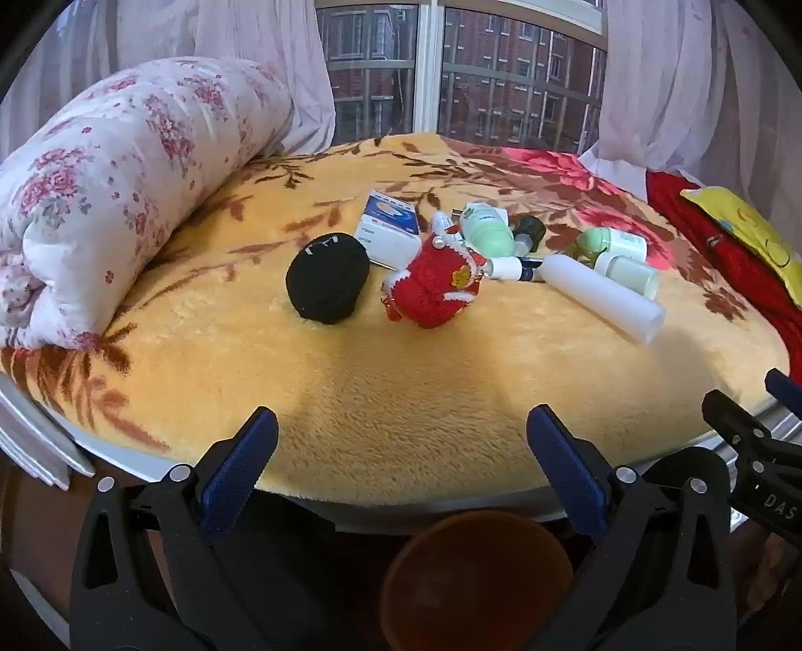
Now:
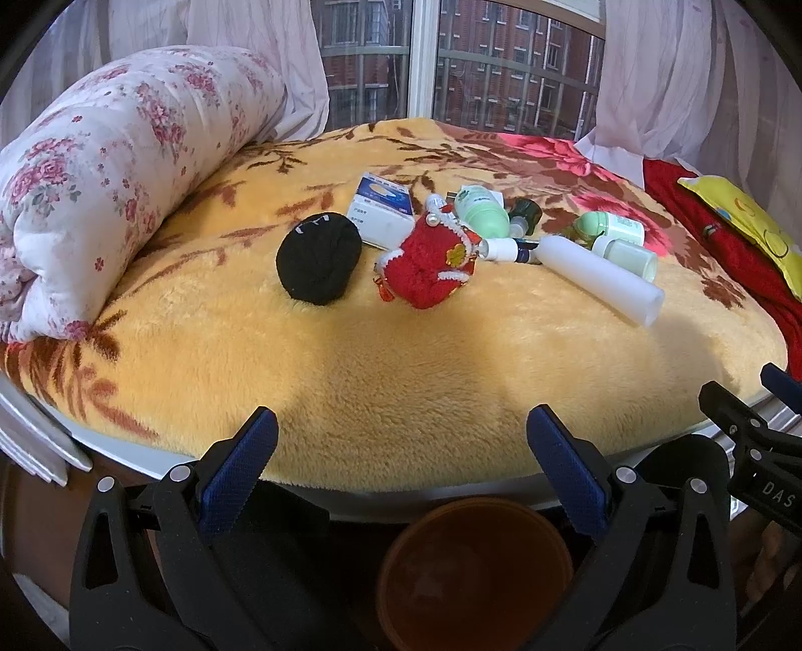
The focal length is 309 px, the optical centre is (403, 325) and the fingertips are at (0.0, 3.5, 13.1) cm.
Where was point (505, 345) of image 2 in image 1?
[509, 364]
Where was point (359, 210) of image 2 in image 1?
[367, 230]
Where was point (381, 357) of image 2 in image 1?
[389, 375]
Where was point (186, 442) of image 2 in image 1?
[196, 453]
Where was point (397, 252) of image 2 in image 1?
[404, 273]
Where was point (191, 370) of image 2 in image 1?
[202, 385]
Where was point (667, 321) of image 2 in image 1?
[668, 337]
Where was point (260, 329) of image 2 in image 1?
[271, 346]
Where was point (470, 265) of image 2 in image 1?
[475, 285]
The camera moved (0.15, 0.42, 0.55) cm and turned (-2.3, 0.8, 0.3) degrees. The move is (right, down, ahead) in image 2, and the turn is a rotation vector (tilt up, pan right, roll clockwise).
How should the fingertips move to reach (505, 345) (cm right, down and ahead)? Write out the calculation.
Same point in image 1: (509, 364)
Lens distortion: small
Without the rotation = (509, 364) rotated by (2.3, -0.8, -0.3) degrees = (504, 351)
Shift in y = 351 - 345 = 6 px, too small to triangulate
Depth by eye ≈ 16.6 cm
Right of the camera ≈ 5.7 cm
Down from the camera ≈ 1.1 cm
Offset = (right, down, depth) - fingertips = (5.7, 1.1, 16.6) - (0.0, 3.5, 13.1) = (5.7, -2.4, 3.5) cm
Between the fingers? no
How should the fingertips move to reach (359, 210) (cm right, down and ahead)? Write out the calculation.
Same point in image 1: (367, 230)
Lens distortion: small
Without the rotation = (367, 230) rotated by (2.3, -0.8, -0.3) degrees = (362, 216)
Shift in y = 216 - 210 = 6 px, too small to triangulate
Depth by eye ≈ 21.3 cm
Right of the camera ≈ -3.2 cm
Down from the camera ≈ -8.4 cm
Offset = (right, down, depth) - fingertips = (-3.2, -8.4, 21.3) - (0.0, 3.5, 13.1) = (-3.2, -11.9, 8.2) cm
Between the fingers? no
